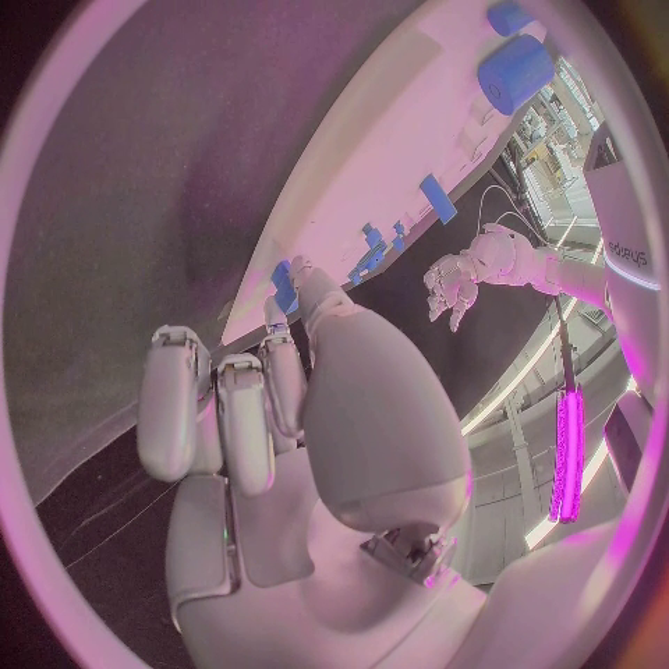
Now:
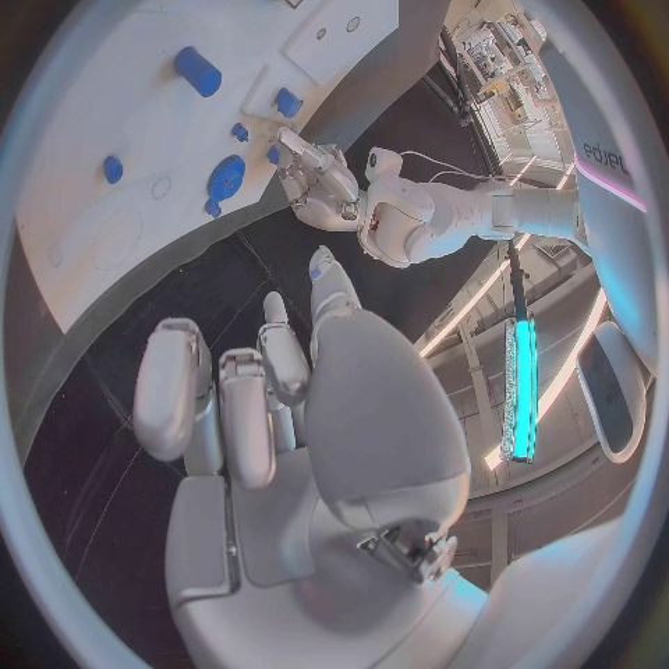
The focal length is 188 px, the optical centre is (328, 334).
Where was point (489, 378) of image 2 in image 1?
[533, 457]
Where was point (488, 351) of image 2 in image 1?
[533, 429]
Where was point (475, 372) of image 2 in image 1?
[520, 450]
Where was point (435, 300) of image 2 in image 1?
[487, 375]
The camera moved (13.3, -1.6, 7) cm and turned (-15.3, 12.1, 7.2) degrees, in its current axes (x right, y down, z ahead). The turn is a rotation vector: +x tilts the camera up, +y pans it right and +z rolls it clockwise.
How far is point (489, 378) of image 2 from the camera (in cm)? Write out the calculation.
Match in image 1: (533, 457)
Lens distortion: too large to triangulate
Depth ≈ 215.3 cm
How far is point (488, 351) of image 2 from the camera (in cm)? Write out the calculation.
Match in image 1: (533, 429)
Lens distortion: too large to triangulate
Depth ≈ 226.7 cm
